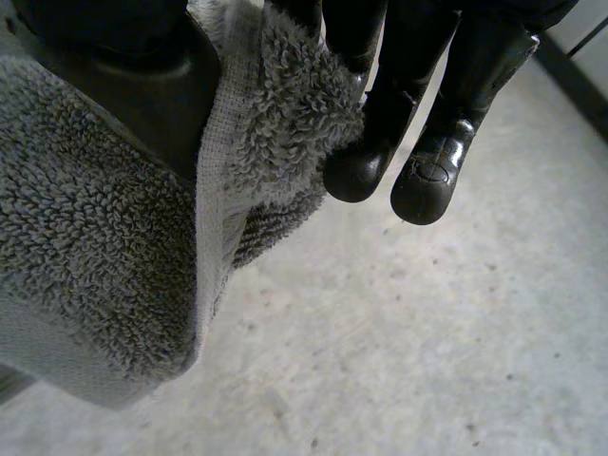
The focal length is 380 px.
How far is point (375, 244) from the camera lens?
68.4cm

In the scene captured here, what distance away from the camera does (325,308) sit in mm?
602

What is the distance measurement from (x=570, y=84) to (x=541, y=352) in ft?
2.91

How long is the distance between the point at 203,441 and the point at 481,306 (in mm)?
518

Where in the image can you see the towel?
(96, 267)

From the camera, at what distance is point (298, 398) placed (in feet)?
1.75

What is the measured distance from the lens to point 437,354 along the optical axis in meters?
0.62

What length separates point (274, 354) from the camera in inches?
21.67

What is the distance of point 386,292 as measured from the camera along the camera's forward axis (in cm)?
64.7

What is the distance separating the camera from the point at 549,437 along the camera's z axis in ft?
1.98

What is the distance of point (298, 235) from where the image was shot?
2.128ft

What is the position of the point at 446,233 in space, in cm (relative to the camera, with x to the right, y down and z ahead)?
(29.1, 1.7, 74.4)

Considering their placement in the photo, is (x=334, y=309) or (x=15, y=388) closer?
(x=15, y=388)

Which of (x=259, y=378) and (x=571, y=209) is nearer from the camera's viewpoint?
(x=259, y=378)

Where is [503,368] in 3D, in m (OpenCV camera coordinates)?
(0.351, 0.248, 0.641)

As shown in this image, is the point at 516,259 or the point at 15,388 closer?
the point at 15,388

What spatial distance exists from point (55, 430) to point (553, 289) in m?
0.87

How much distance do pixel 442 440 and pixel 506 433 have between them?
0.12m
